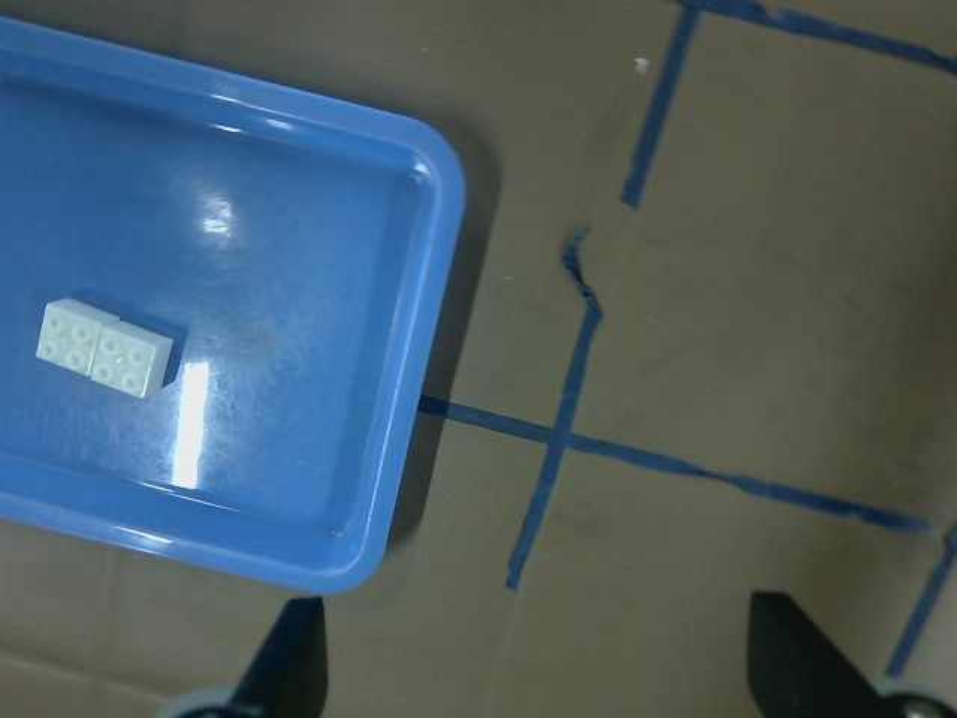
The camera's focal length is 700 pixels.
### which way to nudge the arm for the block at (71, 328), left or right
Going by the photo, left.

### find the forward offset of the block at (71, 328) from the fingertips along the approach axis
The block at (71, 328) is 9.1 in ahead.

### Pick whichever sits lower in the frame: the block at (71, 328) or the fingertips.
The fingertips are lower in the frame.

